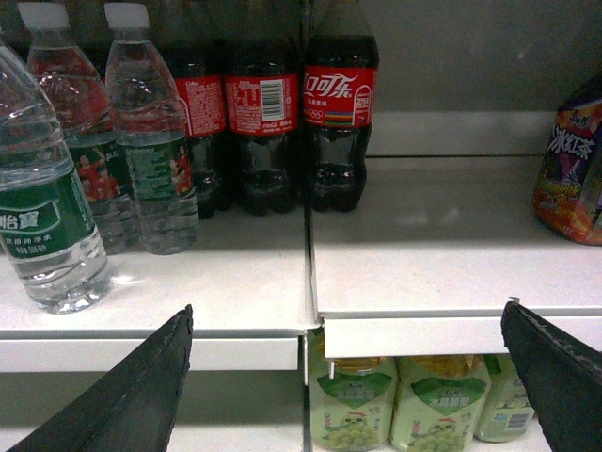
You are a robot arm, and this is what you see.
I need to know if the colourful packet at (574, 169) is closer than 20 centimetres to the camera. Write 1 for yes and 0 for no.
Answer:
0
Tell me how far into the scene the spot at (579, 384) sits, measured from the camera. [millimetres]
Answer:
74 millimetres
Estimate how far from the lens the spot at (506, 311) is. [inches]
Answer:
3.8 inches
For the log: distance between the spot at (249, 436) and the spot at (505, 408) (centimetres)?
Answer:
30.4 centimetres
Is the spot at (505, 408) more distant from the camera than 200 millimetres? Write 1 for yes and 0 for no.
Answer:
1
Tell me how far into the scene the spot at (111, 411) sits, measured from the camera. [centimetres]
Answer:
6.6 centimetres
